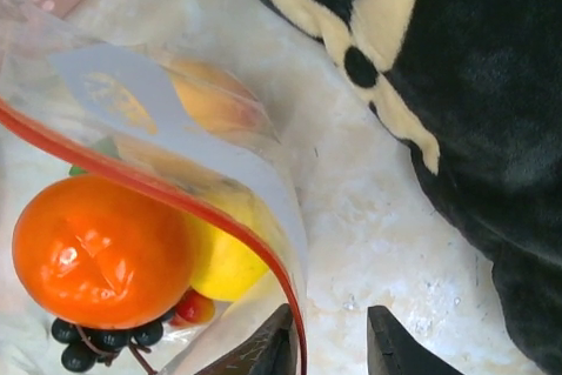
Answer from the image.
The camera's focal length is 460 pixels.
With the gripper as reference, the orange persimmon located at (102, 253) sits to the left.
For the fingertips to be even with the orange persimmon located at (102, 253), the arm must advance 5.2 centimetres.
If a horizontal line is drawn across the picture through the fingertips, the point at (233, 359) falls below it.
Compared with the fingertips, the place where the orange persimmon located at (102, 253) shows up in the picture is higher.
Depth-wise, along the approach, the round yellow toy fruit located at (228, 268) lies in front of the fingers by 7.6 centimetres.
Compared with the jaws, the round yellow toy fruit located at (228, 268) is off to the left.
